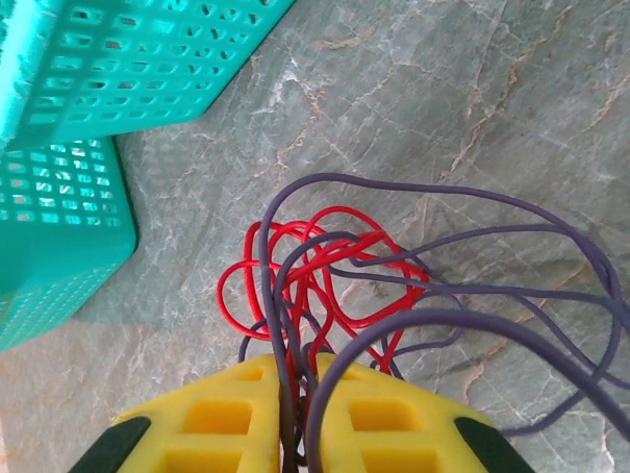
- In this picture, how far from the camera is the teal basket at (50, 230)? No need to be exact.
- approximately 24cm
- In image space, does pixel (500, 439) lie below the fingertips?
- yes
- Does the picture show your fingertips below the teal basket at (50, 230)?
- yes
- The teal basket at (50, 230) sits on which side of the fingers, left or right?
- left
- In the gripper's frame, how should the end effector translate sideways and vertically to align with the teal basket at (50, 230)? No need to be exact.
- 15cm left, 4cm down
